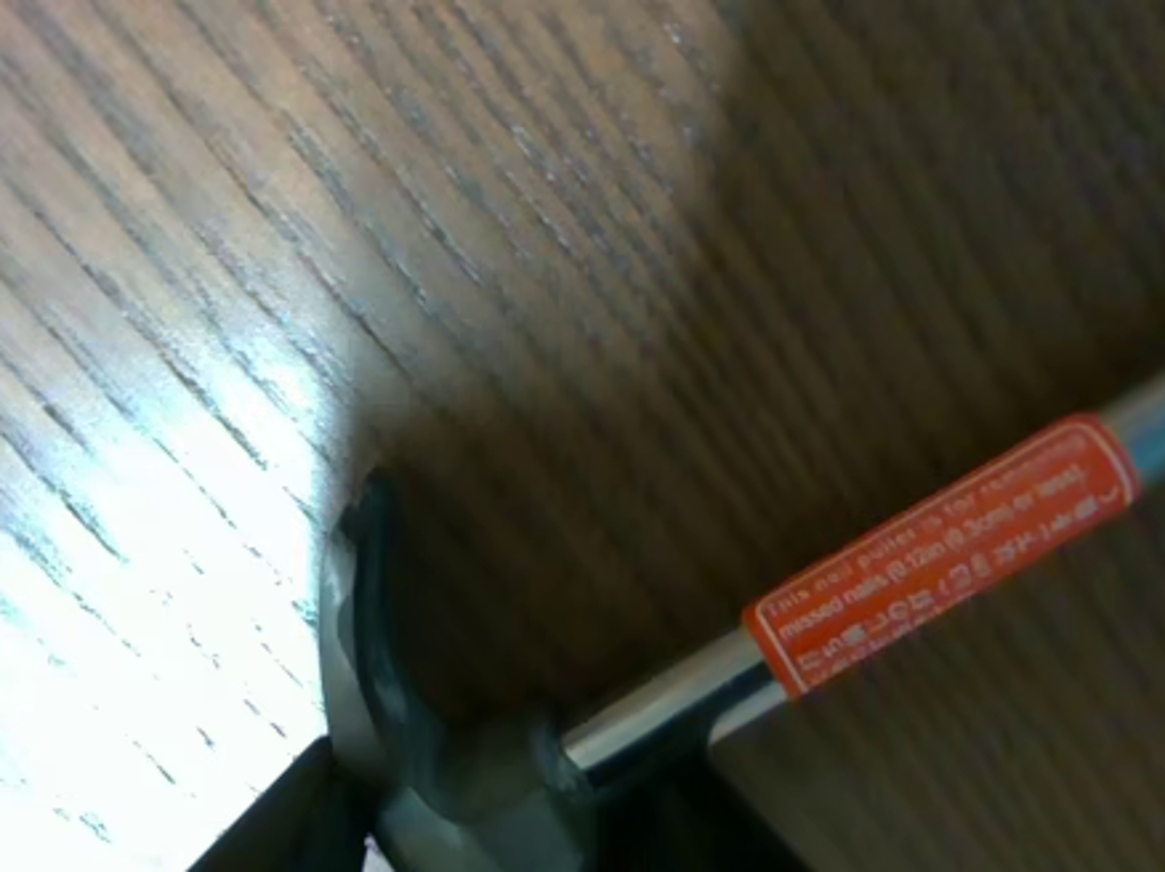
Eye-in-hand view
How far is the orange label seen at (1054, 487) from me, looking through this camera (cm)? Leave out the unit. 7.7
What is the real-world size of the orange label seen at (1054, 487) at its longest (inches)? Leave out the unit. 1.4
